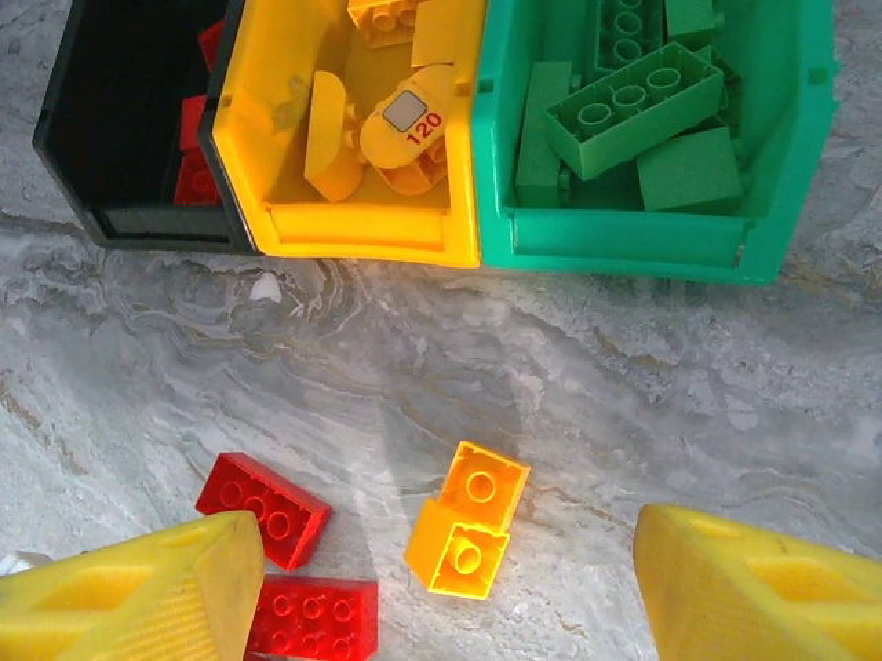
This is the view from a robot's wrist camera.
In image terms, the vertical direction the square-walled black bin at (130, 61) must move to reach the glossy red brick at (195, 189) is down.
between the red lego at (292, 517) and the yellow bin at (368, 42), the one closer to the fingertips is the red lego.
direction to move the square-walled black bin at (130, 61) to reach the yellow bin at (368, 42), left or right: right
